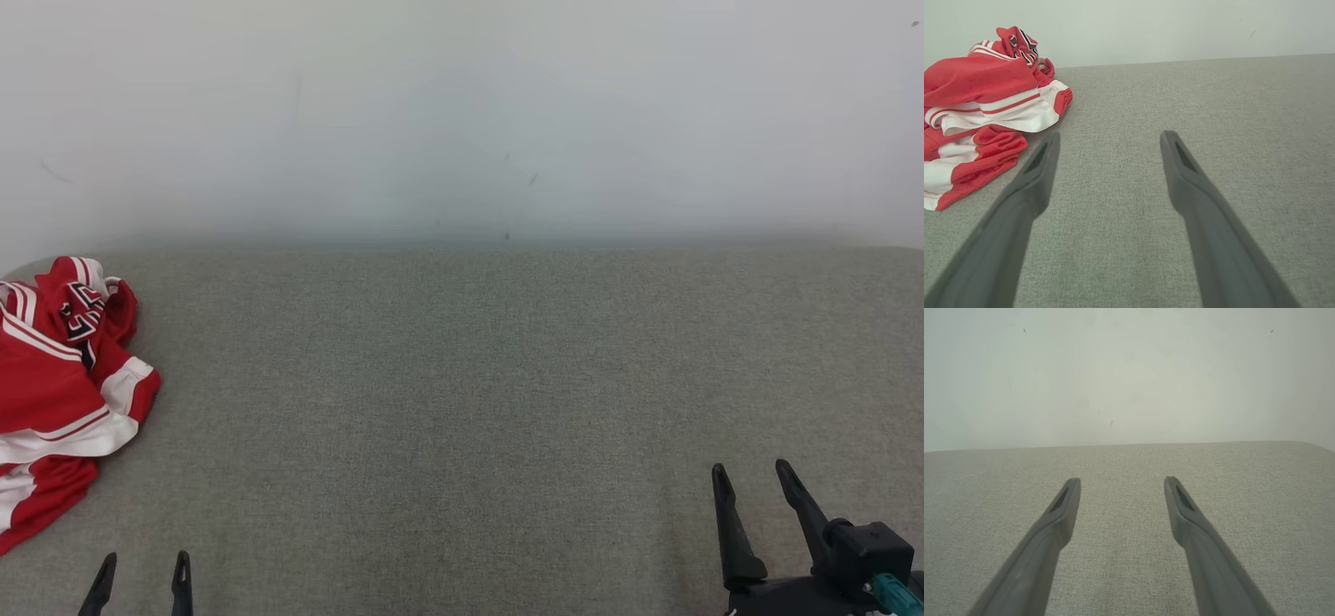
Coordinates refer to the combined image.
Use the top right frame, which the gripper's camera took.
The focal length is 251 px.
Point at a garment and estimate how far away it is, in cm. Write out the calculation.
Position in the image: (977, 105)
Edge pixels: (937, 62), (1001, 173)
Span in the image = √((1001 − 937)² + (173 − 62)²) = 128 px
Real span ≈ 14.1 cm
Depth = focal length × real span / span in the image = 251 × 14.1 / 128 = 27.6 cm
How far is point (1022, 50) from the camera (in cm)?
34.3
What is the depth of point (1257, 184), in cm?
21.7
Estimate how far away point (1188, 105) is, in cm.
31.5
